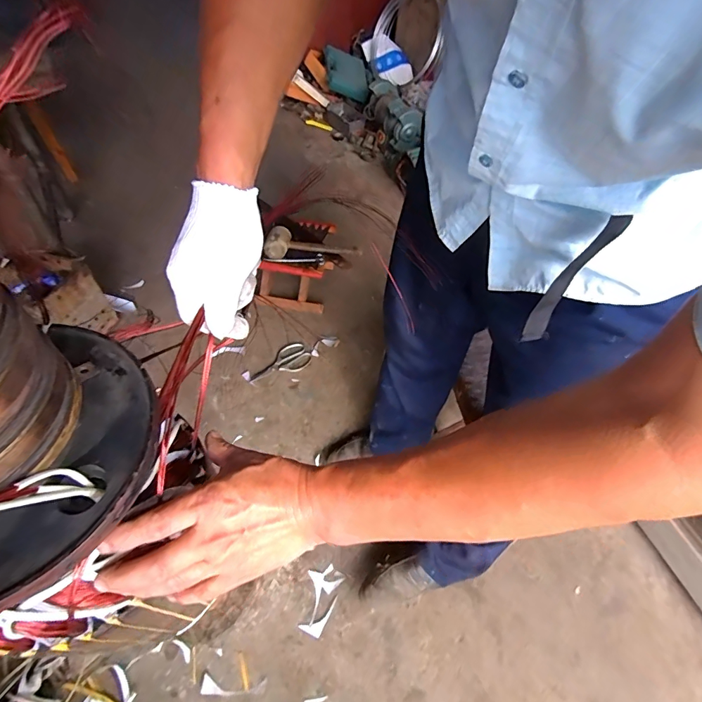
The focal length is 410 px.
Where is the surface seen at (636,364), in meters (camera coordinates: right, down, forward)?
(0.160, 0.007, 0.228)

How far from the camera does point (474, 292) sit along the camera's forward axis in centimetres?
59.7

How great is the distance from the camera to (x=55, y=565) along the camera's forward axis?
24.5cm

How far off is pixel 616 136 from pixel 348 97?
2025 mm

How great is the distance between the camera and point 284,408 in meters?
1.14

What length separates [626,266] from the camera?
40.1cm

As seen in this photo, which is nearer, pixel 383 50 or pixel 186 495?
pixel 186 495

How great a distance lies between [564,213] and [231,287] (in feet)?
1.03

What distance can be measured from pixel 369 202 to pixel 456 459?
1.59 meters

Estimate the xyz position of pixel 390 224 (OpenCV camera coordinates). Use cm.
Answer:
(15.7, -50.7, 163.5)

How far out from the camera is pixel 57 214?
1313mm

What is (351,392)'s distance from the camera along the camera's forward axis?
1176 millimetres

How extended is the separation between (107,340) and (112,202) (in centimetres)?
157.1

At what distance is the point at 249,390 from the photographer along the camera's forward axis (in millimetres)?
1155

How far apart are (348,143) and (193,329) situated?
1753mm

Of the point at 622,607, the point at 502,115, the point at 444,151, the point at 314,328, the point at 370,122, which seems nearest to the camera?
the point at 502,115

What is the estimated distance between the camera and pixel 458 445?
0.27 meters

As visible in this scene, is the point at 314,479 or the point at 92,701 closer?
the point at 314,479

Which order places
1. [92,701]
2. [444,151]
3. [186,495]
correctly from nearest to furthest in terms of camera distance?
[186,495] < [444,151] < [92,701]

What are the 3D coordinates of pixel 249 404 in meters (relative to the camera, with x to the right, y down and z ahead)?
(-0.284, 0.150, 1.136)

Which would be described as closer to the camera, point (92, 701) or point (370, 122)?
point (92, 701)

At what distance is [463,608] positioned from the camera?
89.2cm

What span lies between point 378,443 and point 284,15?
0.86 metres
